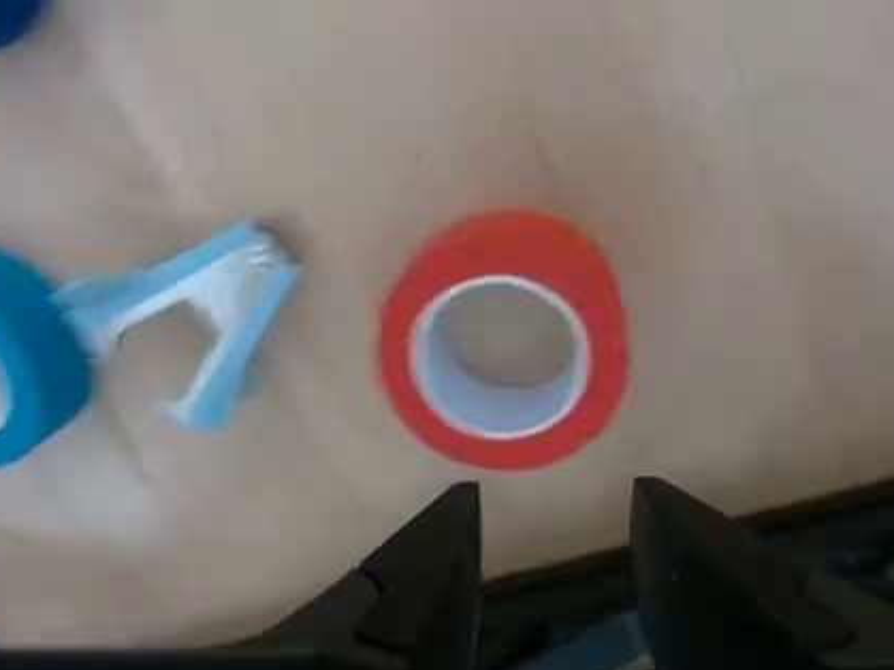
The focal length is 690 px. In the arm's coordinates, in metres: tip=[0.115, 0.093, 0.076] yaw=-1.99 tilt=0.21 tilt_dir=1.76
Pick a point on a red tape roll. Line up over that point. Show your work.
Red tape roll: at (506, 427)
Spot straight below the gripper: (577, 349)
Offset right in the picture ≈ -0.017 m
Offset up in the picture ≈ -0.023 m
Picture right, in the arm's axes = (cos(yaw), sin(yaw)) = (cos(-1.99), sin(-1.99)) = (-0.407, -0.913)
Picture up, in the arm's axes = (-sin(yaw), cos(yaw)) = (0.913, -0.407)
Move = offset right · picture right + offset up · picture up = -0.017 · (-0.407, -0.913) + (-0.023) · (0.913, -0.407) = (-0.014, 0.025) m
New position = tip + move = (0.115, 0.093) + (-0.014, 0.025) = (0.101, 0.118) m
Distance to move = √((-0.014)² + 0.025²) = 0.029 m
Lined up already (within 0.02 m)? 0.029 ≥ 0.02, so no
